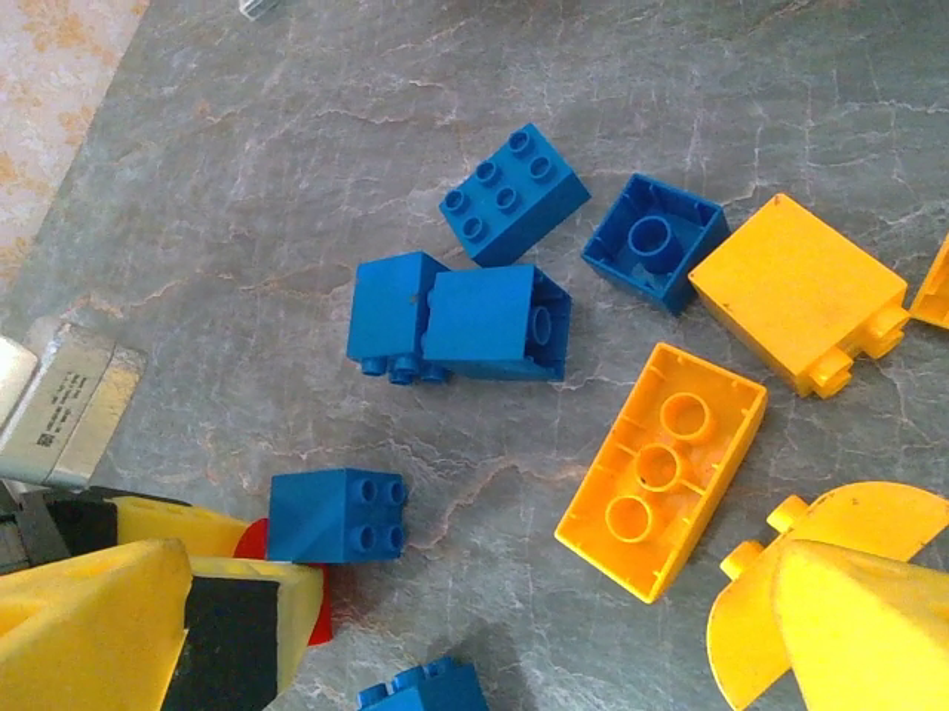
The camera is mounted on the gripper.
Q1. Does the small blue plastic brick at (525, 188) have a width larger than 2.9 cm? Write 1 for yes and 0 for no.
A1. 1

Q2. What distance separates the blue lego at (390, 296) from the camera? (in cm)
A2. 21.2 cm

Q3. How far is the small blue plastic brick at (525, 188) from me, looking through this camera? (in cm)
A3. 20.9 cm

